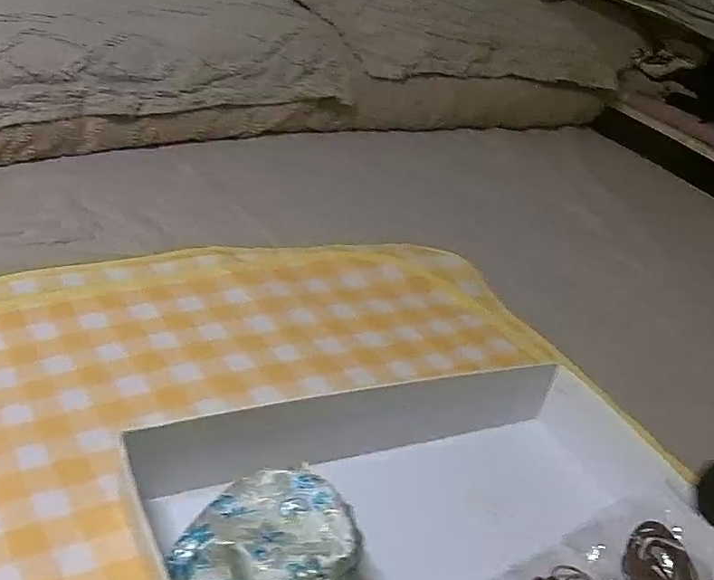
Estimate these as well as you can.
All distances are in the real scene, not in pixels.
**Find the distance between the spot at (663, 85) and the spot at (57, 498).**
159.1 cm

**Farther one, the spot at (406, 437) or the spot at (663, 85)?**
the spot at (663, 85)

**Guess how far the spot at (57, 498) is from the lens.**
31.8 cm

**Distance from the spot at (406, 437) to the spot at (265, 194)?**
39.9 cm

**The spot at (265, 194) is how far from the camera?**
73.7 cm

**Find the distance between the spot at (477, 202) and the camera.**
87.8 cm

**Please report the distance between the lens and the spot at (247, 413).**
34.1 cm

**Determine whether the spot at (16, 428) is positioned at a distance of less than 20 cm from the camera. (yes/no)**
no

